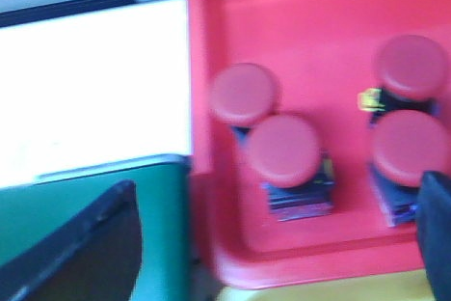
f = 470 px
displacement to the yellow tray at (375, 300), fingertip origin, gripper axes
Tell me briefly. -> It's 0.051 m right, 0.129 m down and 0.103 m forward.
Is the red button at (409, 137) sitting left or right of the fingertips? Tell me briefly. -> That's right.
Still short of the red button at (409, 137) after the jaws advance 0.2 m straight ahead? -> No
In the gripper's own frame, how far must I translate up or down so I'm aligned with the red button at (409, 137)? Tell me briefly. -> It's 0.033 m down.
